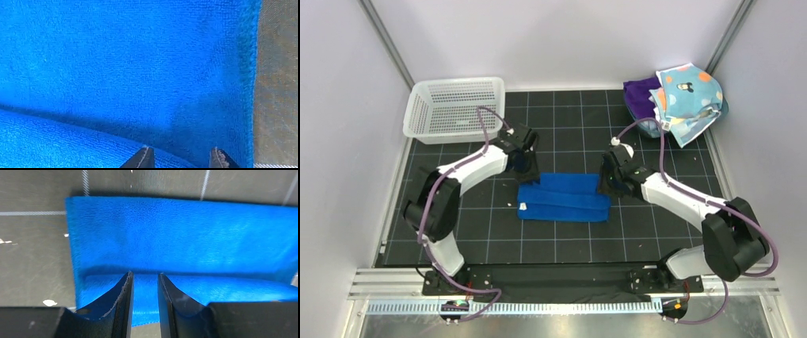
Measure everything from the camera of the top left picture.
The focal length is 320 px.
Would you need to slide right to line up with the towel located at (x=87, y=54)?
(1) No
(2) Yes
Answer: 1
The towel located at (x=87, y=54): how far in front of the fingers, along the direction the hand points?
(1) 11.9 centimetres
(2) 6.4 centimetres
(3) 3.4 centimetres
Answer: 2
